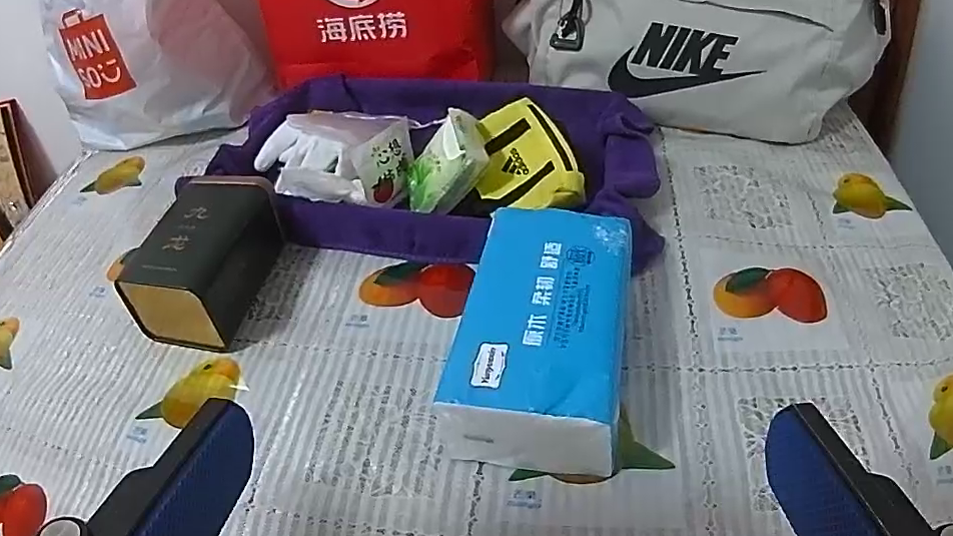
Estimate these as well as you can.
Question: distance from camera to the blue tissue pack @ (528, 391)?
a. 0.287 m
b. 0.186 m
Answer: a.

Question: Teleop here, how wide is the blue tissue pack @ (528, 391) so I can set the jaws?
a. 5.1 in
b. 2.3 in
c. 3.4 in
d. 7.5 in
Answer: c.

